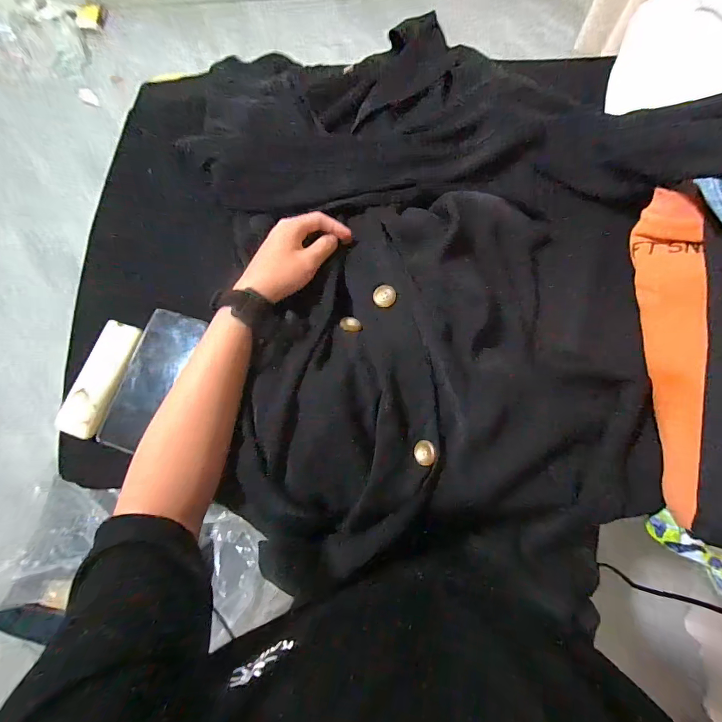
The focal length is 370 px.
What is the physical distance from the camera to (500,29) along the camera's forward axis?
1.632 metres

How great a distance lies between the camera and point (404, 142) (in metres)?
0.490

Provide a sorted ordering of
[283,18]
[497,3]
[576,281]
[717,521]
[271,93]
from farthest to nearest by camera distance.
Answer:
[497,3]
[283,18]
[271,93]
[576,281]
[717,521]

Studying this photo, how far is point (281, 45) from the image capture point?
58.25 inches

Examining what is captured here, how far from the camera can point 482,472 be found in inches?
15.07

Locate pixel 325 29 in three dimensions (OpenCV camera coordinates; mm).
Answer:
(-146, -1358, 1530)

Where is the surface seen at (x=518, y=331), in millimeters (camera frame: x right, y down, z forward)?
(174, -32, 412)

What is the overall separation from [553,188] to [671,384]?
0.262 m

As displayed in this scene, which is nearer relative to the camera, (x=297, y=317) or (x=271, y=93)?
(x=297, y=317)

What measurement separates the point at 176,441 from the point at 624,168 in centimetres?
56.4

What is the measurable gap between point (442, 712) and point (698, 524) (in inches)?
10.44

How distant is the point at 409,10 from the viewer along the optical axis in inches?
63.55

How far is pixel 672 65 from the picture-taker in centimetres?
41.6

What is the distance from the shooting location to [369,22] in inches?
62.43

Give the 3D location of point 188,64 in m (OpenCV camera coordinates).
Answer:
(-0.724, -1.243, 1.565)

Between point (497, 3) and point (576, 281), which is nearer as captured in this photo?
point (576, 281)

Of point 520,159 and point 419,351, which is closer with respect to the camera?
point 419,351

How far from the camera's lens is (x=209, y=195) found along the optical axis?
45.4cm

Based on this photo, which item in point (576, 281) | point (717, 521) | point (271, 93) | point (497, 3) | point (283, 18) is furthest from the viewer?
point (497, 3)

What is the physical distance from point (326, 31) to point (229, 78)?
4.546 ft

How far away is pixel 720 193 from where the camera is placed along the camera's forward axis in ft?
1.065

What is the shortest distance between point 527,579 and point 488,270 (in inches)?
12.39

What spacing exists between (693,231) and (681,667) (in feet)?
2.766
